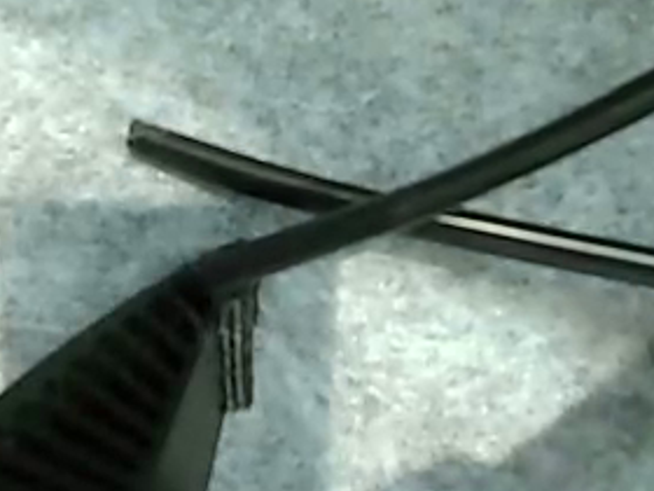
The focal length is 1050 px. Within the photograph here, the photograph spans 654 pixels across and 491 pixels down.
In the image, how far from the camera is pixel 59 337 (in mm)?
129

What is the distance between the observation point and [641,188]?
12.8cm

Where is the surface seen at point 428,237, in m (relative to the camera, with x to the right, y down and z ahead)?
(0.012, -0.001, 0.123)

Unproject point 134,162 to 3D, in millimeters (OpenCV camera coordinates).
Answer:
(-23, -10, 122)

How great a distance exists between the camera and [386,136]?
0.125 m

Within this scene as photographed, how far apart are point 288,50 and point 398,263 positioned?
2.9cm

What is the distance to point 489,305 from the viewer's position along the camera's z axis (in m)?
0.131

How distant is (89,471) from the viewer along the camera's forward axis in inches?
3.73

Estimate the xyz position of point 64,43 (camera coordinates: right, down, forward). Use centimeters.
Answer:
(-3.0, -2.3, 11.6)

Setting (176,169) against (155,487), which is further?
(176,169)

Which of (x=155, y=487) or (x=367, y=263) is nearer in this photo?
(x=155, y=487)

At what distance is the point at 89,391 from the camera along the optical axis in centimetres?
10.2

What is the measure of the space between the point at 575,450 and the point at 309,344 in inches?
1.49

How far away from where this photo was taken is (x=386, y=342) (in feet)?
0.432

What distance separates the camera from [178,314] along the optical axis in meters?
0.114

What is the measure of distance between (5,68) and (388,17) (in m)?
0.044

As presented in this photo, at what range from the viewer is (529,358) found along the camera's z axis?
134 millimetres

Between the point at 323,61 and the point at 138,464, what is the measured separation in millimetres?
50

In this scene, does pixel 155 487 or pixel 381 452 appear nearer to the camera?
pixel 155 487

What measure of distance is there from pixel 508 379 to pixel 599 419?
14mm
